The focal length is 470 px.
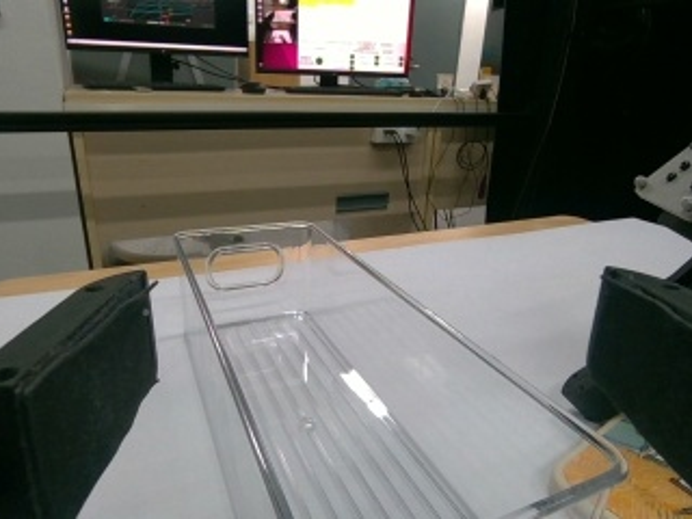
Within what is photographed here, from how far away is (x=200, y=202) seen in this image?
146.8 cm

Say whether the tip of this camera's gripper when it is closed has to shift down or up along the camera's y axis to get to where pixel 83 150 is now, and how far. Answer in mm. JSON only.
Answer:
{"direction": "up", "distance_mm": 312}

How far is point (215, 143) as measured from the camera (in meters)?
1.412

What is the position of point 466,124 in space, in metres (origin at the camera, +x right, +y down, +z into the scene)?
(0.354, -0.402, 1.413)

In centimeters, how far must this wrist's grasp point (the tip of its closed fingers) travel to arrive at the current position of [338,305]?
19.4

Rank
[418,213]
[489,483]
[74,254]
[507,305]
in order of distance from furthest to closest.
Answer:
[418,213], [74,254], [507,305], [489,483]

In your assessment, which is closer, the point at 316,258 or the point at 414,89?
the point at 316,258

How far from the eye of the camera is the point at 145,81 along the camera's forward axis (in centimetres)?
181.8

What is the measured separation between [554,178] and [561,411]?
157.4 cm

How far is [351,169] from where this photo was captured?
1655 millimetres

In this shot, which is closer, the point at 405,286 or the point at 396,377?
the point at 396,377

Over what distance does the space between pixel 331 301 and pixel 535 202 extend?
1.438m

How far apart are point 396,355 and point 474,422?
0.190ft

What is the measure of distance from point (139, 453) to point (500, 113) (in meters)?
1.475

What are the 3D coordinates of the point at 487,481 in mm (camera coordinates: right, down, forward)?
(61, 96, 206)

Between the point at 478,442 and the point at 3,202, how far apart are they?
1.397 meters

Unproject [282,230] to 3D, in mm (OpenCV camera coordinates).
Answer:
(-45, -20, 326)

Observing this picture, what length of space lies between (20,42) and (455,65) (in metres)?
4.428

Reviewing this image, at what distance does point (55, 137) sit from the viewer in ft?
3.928

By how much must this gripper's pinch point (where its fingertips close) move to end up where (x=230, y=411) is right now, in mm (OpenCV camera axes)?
(-45, 47, 52)

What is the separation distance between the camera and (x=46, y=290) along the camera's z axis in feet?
1.395

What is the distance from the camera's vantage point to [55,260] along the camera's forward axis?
1.289 metres

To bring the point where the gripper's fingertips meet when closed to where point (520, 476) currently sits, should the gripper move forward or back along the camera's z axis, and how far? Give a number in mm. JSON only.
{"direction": "forward", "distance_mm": 73}

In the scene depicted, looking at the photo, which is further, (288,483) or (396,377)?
(396,377)

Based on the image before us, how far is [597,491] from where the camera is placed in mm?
133

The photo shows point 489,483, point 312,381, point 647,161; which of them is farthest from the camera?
point 647,161

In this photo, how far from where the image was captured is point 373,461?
229 mm
